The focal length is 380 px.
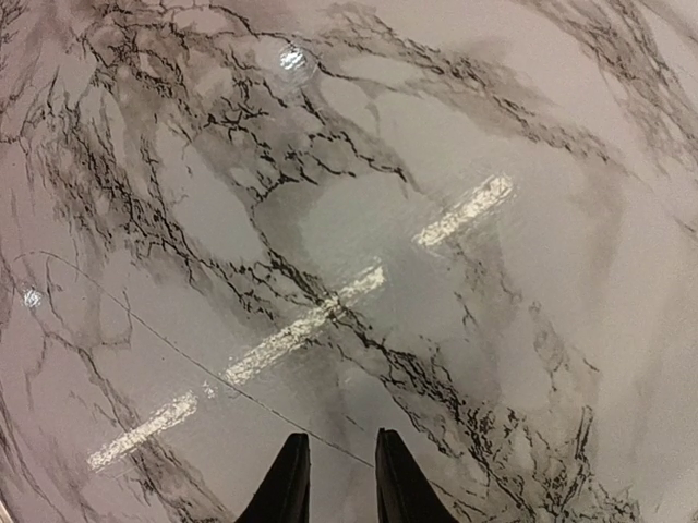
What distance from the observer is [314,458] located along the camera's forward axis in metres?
0.123

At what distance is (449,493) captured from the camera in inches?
4.49

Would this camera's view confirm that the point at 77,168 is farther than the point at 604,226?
Yes

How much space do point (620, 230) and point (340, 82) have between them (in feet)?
0.373

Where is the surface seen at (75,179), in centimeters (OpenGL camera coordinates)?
(-12.8, 3.9, -14.9)

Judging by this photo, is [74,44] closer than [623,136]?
No

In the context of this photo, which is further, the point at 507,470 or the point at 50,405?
the point at 50,405

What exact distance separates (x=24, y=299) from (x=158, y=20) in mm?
163

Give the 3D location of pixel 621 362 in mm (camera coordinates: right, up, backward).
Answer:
(100, -37, -105)

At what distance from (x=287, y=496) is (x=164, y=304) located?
0.098 meters

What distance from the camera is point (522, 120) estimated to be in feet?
0.376

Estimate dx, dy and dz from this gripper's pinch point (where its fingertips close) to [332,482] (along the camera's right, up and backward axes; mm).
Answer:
(-4, -30, -28)

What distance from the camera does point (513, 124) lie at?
115 millimetres

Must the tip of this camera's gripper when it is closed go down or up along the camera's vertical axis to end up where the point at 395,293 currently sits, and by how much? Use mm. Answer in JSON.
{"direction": "up", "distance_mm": 41}

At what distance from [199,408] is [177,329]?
32mm

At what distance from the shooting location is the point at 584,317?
10.8 centimetres

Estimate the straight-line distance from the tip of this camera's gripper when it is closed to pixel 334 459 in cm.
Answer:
3.5

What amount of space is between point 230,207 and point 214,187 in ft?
0.035

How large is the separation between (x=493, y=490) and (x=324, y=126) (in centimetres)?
14.5

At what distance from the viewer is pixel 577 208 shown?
110mm

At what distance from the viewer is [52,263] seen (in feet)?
0.493

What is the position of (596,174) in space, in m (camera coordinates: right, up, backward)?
(0.090, 0.030, -0.109)

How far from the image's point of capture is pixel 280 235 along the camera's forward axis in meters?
0.128

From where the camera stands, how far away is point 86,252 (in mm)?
146

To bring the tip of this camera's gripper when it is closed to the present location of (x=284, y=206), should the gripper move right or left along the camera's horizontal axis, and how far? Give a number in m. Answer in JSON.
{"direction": "left", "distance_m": 0.021}
